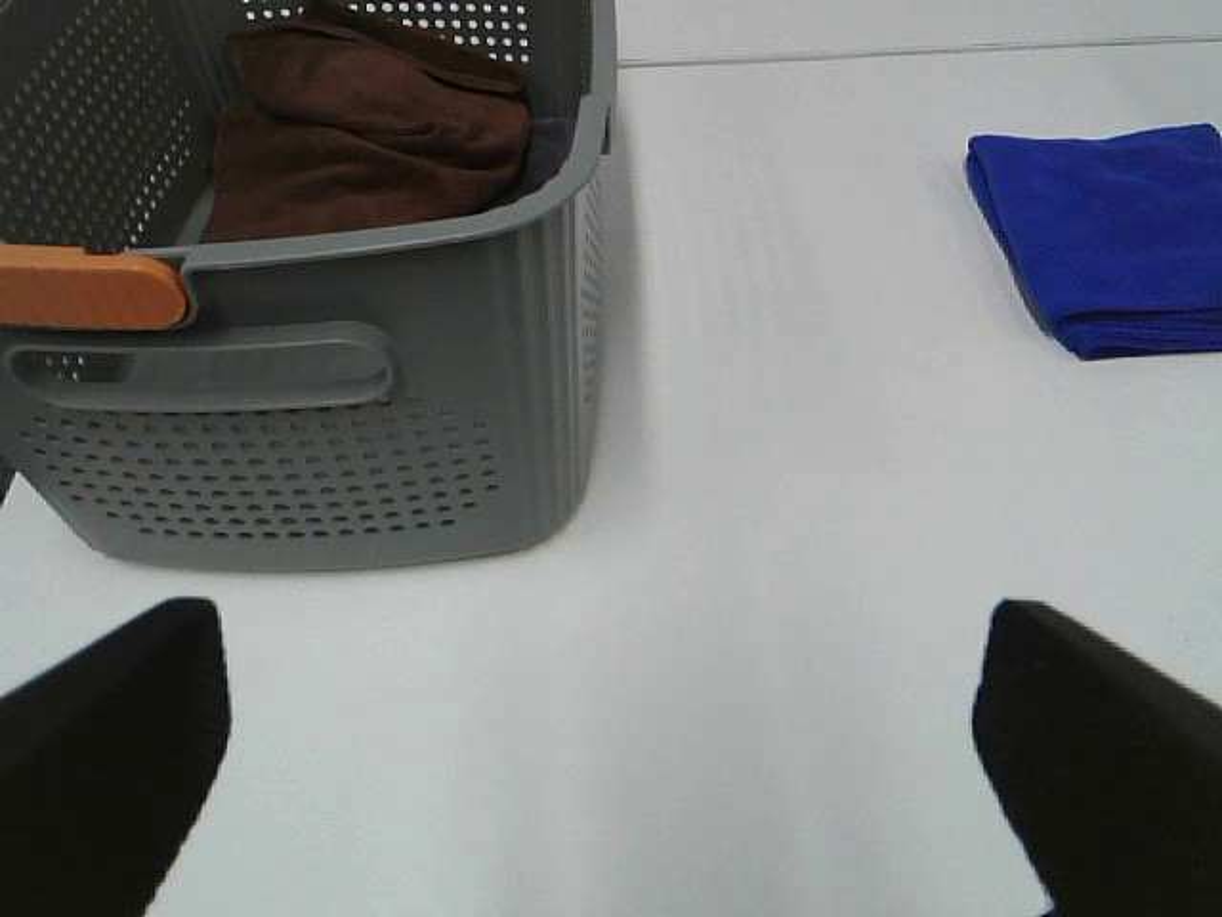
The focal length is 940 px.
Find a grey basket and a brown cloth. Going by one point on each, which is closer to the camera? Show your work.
Grey basket: at (325, 402), depth ≈ 30.2 cm
Brown cloth: at (363, 125), depth ≈ 51.5 cm
Depths: 30.2 < 51.5
Answer: grey basket
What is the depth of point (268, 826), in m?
0.34
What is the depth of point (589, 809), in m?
0.34
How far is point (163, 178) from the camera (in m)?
0.51
